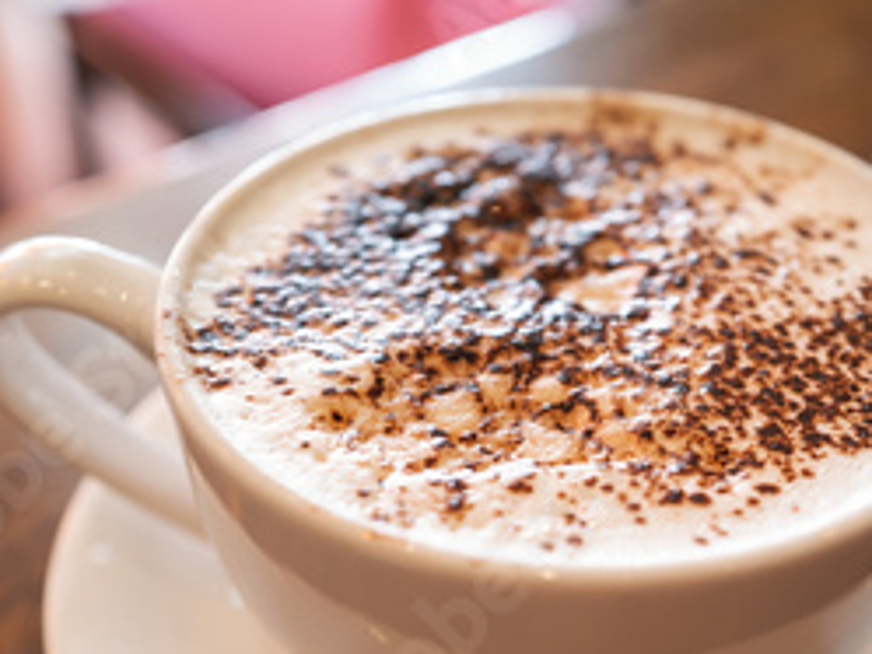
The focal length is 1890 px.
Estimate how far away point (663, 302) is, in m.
0.273
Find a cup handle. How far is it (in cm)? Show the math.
Location: (57, 386)
Edges: (12, 246), (194, 533)
Size in pixels = sqrt((194 - 12)**2 + (533 - 246)**2) = 340 px
Actual size ~ 5.0 cm
Distance from the camera = focal length * actual size / size in pixels = 1890 * 5.0 / 340 = 27.8 cm
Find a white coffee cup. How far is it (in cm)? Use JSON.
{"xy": [474, 610], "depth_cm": 22.8}
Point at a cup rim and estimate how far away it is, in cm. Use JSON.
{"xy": [555, 571], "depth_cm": 22.4}
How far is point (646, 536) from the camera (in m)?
0.234
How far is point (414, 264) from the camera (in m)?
0.277
